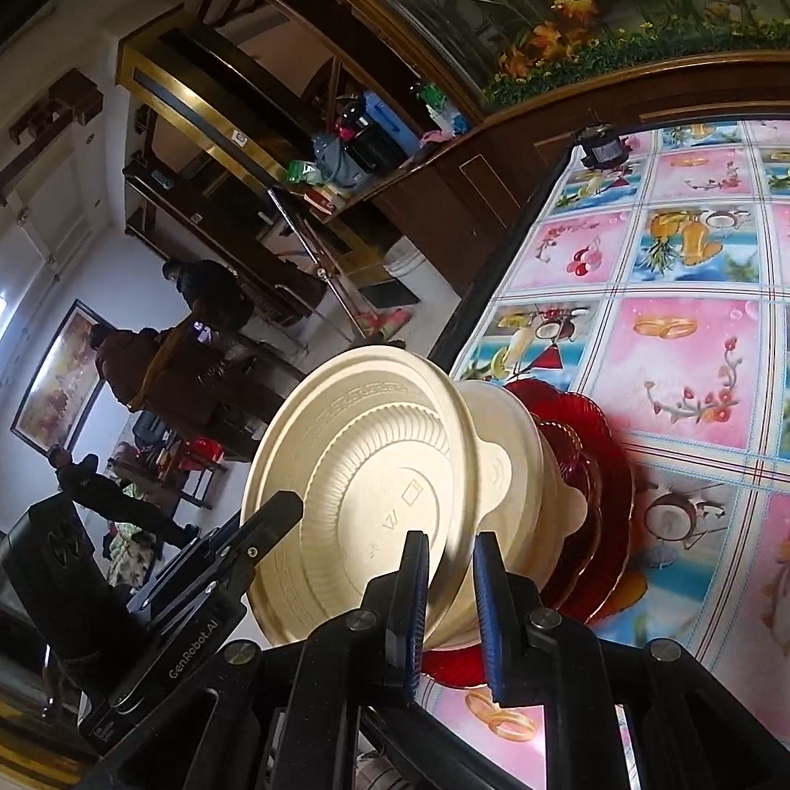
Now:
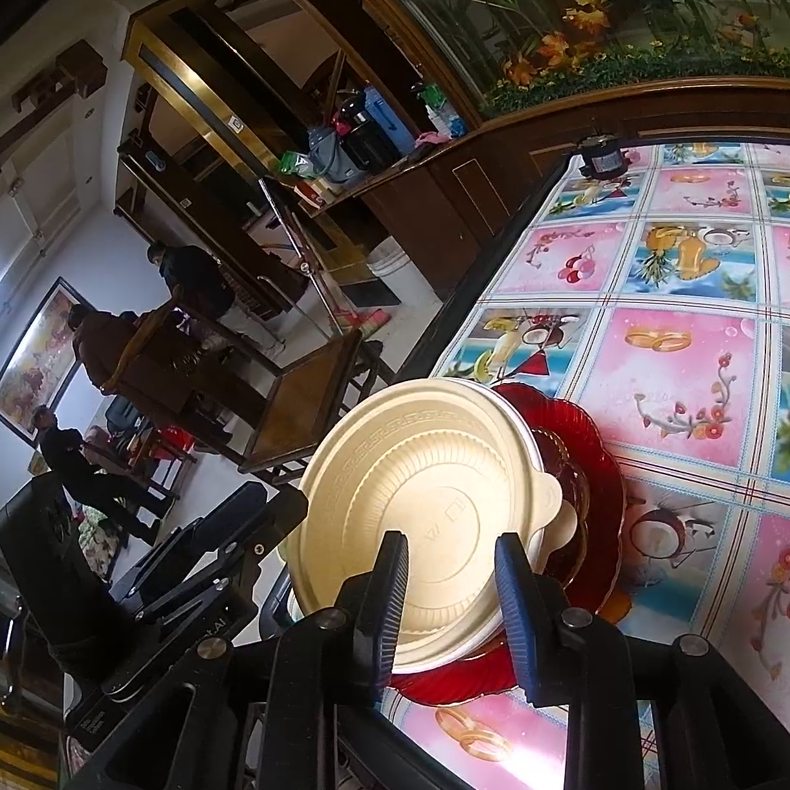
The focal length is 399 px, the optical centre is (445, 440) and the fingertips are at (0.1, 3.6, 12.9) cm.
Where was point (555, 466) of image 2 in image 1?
[568, 456]
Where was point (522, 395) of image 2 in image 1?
[535, 389]
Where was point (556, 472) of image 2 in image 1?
[570, 462]
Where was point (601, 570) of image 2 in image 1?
[614, 554]
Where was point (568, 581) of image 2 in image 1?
[584, 566]
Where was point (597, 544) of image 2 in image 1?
[610, 529]
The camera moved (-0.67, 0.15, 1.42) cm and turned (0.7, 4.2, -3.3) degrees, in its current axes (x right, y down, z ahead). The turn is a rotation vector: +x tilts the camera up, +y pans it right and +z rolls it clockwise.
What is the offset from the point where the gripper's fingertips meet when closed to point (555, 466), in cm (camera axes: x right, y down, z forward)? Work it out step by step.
Match in image 1: (568, 456)
Lens distortion: too large to triangulate
Depth by eye ≈ 23.1 cm
Right of the camera ≈ 6.6 cm
Down from the camera ≈ 1.5 cm
From the fingertips = (right, down, depth) - fingertips = (6.6, 1.5, 23.1) - (0.1, 3.6, 12.9) = (6.5, -2.1, 10.2) cm
Would the fingertips close on that exact spot? no
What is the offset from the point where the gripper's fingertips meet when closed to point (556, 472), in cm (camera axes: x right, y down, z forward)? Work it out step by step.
Match in image 1: (570, 462)
Lens distortion: too large to triangulate
Depth by eye ≈ 22.8 cm
Right of the camera ≈ 6.6 cm
Down from the camera ≈ 1.9 cm
From the fingertips = (right, down, depth) - fingertips = (6.6, 1.9, 22.8) - (0.1, 3.6, 12.9) = (6.5, -1.7, 9.9) cm
Would the fingertips close on that exact spot? no
